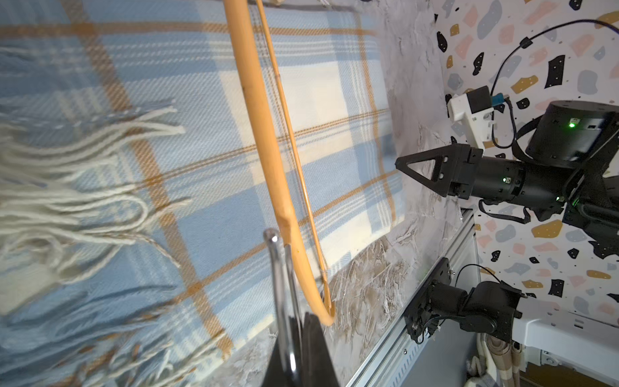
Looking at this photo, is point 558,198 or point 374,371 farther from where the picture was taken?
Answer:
point 374,371
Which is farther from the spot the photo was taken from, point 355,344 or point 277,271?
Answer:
point 355,344
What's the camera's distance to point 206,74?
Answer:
19.9 cm
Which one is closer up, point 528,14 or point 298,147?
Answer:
point 298,147
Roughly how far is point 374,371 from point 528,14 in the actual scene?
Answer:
70.6 cm
